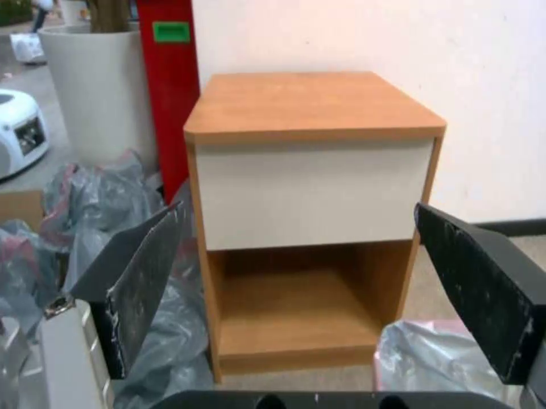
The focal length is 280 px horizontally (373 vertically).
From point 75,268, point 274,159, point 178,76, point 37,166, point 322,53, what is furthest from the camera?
point 37,166

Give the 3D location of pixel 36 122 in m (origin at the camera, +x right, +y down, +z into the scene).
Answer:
(-1.124, -0.291, 1.306)

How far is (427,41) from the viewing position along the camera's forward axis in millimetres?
709

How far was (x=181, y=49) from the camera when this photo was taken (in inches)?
30.78

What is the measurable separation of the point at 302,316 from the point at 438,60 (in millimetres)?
614

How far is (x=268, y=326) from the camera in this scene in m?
0.634

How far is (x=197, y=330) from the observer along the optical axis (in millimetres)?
537

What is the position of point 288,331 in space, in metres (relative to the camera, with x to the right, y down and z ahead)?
(0.033, 0.215, 0.627)

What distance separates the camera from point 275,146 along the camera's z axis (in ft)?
1.325

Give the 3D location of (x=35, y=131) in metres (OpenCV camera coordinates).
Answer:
(-1.123, -0.259, 1.299)

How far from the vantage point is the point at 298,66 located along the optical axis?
69.4cm

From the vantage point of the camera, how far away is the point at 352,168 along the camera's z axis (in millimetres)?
428

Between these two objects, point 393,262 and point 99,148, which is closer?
point 393,262

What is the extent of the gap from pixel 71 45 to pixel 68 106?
15.8 centimetres

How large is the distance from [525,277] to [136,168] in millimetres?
957

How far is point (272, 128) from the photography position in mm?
390

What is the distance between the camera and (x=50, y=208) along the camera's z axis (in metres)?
0.702

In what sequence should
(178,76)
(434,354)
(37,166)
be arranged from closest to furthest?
(434,354), (178,76), (37,166)

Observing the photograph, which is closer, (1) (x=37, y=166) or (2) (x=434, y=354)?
(2) (x=434, y=354)

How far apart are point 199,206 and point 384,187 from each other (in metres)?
0.296

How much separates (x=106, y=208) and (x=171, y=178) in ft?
0.757

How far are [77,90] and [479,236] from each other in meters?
1.076

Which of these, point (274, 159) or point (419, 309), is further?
point (419, 309)
